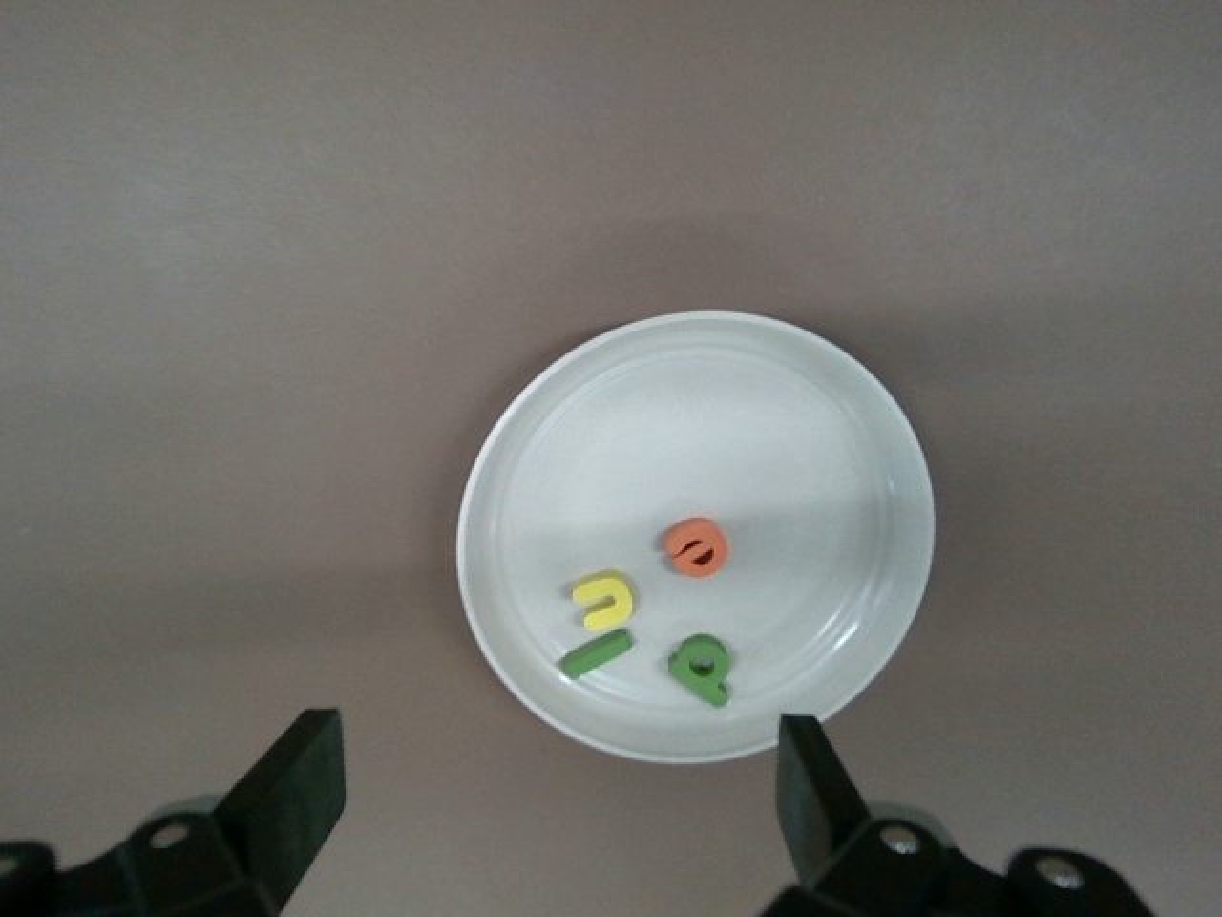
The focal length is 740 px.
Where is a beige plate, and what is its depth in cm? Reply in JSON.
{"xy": [503, 461], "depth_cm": 29.7}
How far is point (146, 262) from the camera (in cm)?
28.9
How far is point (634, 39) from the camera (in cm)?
27.9
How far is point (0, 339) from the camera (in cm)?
29.4
